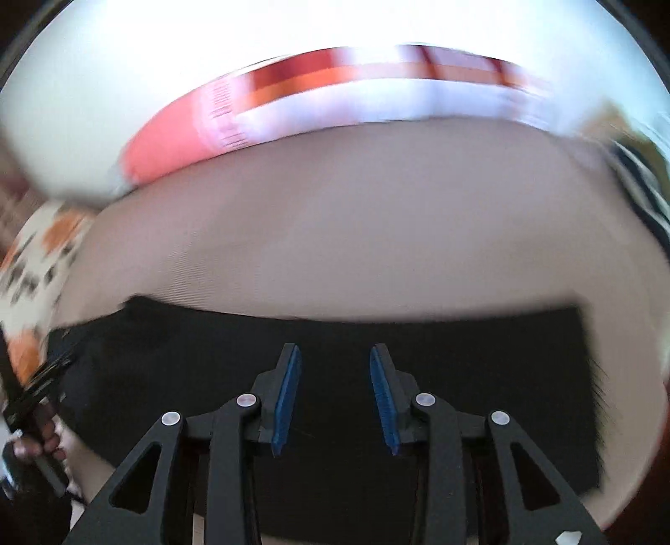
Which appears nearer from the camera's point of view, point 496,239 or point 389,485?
point 389,485

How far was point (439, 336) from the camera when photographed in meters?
0.19

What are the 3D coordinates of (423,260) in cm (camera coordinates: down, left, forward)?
(-2.3, -8.5, 23.5)

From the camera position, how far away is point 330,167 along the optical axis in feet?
1.10

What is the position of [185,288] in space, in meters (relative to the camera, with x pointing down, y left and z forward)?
(0.005, 0.185, 0.284)

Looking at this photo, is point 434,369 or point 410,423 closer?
point 410,423

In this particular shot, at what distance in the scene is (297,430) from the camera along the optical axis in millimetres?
178

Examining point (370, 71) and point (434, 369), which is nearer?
point (434, 369)

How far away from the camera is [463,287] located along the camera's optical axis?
0.21 meters

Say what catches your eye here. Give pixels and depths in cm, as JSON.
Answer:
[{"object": "pants", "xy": [481, 356], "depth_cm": 17.5}]

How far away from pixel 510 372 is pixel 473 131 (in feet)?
1.21

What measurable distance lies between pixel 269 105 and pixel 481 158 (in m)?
0.33

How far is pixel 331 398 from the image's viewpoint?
0.611ft

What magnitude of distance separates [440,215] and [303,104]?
268 millimetres

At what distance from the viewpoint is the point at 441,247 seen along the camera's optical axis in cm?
23.7

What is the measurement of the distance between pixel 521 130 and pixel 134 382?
0.71m

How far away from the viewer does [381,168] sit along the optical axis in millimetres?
312

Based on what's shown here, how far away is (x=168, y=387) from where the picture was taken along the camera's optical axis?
0.22 metres
